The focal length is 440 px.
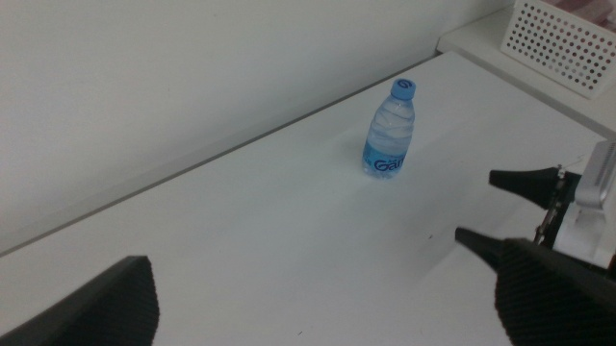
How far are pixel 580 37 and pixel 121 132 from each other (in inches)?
32.16

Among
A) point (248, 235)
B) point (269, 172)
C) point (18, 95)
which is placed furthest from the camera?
point (269, 172)

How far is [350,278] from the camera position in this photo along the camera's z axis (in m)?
0.571

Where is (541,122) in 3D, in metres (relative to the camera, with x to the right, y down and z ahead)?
(0.433, -0.093, 0.813)

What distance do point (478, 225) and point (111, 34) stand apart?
55.1 cm

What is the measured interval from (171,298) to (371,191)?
0.321 m

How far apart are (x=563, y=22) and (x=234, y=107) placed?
632mm

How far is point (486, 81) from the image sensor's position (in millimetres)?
887

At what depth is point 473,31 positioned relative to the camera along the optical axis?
1.009 metres

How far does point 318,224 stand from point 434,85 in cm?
41.0

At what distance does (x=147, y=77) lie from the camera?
0.597 meters

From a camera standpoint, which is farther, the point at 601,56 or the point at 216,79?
the point at 601,56

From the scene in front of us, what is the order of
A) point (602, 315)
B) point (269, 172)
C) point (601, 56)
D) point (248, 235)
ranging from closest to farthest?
point (602, 315)
point (248, 235)
point (269, 172)
point (601, 56)

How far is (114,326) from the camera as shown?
9.9 centimetres

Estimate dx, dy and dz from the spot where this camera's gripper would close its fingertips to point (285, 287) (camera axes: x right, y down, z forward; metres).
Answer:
(-0.033, 0.117, 0.439)

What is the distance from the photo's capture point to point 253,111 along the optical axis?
2.527ft

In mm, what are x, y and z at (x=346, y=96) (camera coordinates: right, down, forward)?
(79, -160, 913)

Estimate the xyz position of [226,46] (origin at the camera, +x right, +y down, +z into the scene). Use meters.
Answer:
(-0.120, -0.187, 0.645)

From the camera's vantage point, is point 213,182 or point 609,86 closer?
point 213,182

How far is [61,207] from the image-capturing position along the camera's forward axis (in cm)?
64.4

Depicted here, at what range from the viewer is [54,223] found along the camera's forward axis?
2.148 feet

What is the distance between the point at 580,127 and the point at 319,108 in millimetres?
494

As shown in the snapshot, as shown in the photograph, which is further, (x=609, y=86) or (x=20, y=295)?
(x=609, y=86)

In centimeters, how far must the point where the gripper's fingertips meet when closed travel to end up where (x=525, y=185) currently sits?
44.1

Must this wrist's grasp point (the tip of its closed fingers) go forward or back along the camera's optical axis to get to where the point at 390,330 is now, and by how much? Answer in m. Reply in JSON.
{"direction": "forward", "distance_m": 0.406}

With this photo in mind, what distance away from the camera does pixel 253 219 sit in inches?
25.03

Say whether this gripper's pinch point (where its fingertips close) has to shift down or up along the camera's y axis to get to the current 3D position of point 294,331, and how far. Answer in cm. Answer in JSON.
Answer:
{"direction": "down", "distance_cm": 15.7}
